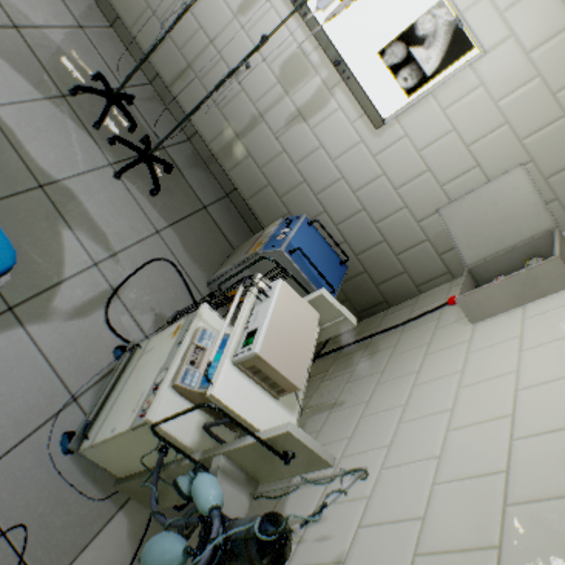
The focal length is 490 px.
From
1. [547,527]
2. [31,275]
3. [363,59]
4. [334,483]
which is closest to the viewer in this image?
[547,527]

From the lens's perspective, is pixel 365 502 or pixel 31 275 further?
pixel 31 275

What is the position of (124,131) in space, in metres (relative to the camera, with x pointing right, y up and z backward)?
(-1.04, 1.00, -3.15)

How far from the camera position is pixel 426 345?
256 cm

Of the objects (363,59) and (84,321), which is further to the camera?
(363,59)

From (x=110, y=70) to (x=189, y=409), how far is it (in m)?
2.70

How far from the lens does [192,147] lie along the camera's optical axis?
358cm

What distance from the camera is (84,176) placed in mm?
2797

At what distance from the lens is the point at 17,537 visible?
1981 mm

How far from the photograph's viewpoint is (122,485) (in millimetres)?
2146

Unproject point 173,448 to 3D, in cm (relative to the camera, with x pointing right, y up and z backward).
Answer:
(-37, -54, -173)

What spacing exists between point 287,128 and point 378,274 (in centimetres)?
116

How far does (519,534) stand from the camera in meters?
1.28

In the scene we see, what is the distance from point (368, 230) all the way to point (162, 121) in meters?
1.66

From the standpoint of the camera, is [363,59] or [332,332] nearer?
[332,332]

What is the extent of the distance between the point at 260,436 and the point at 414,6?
225 centimetres

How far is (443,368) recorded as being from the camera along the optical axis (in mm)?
2239

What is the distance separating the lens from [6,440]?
2065 millimetres

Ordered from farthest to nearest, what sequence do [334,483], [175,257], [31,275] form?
[175,257], [31,275], [334,483]

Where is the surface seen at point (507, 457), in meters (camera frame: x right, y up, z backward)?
(0.67, -0.51, -1.53)

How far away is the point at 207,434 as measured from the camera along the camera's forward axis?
192 cm

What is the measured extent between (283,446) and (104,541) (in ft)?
3.60

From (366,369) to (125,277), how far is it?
1.42 m
